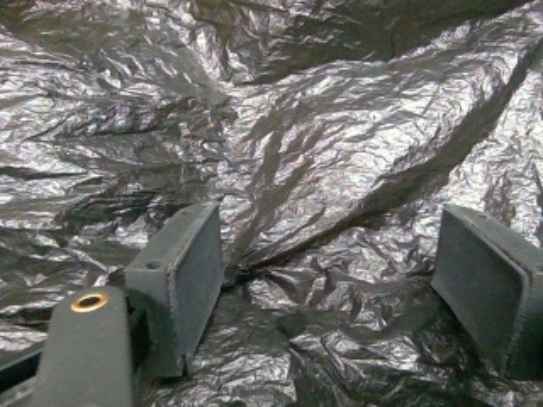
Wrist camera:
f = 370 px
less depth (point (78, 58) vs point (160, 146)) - Point (160, 146)
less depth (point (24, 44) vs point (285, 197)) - Point (285, 197)
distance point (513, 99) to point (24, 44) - 0.207 meters
